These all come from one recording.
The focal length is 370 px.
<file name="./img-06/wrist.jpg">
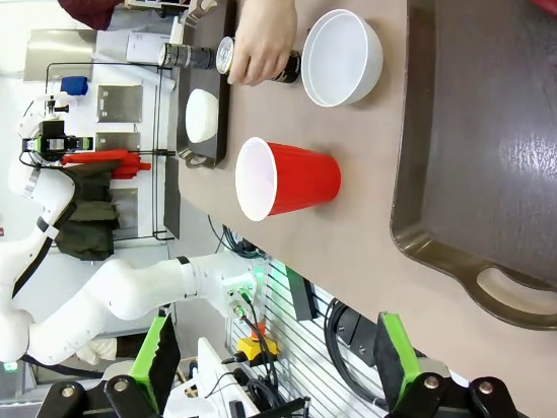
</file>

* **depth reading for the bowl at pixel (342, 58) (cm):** 43
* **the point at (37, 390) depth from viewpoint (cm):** 333
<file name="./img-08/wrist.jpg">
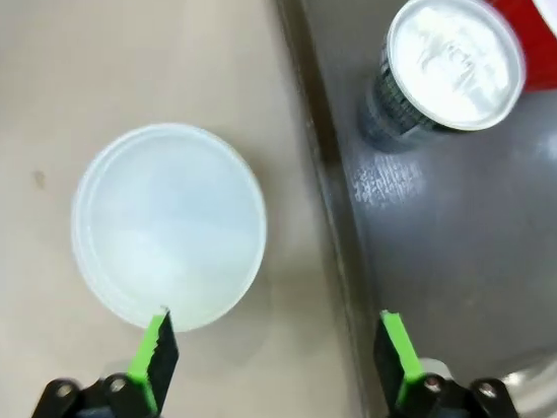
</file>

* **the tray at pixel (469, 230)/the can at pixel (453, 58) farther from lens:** tray
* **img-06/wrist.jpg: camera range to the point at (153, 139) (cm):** 444
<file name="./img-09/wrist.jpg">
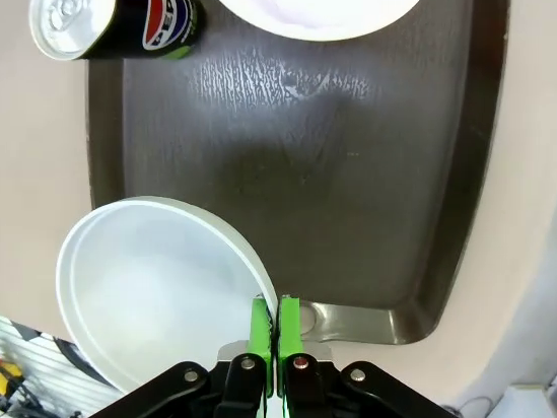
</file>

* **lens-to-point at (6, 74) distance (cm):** 26
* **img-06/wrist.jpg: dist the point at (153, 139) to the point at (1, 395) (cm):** 357
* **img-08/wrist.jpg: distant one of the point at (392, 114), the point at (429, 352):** point at (429, 352)
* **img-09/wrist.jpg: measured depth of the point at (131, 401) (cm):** 9
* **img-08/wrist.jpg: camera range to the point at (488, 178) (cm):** 23
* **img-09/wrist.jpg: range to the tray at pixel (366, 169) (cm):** 26
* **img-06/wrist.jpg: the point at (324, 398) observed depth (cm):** 74
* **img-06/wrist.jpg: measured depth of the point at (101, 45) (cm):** 382
